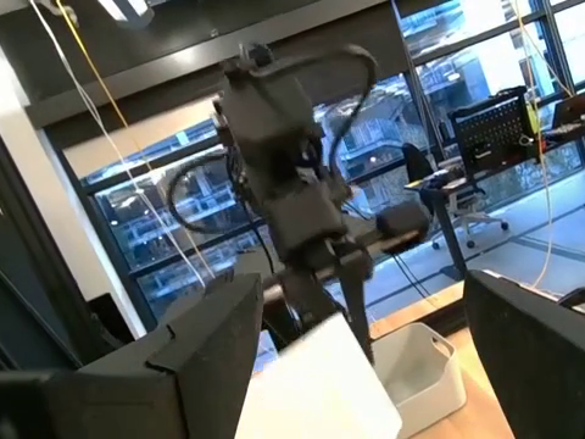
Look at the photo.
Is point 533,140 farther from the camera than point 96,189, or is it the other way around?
Point 96,189.
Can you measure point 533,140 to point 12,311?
3.48 metres.
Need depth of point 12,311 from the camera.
2.66 metres.
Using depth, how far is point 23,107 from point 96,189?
0.84 metres.
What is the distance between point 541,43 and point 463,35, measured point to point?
0.88 metres.
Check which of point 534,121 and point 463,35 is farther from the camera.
Point 463,35.
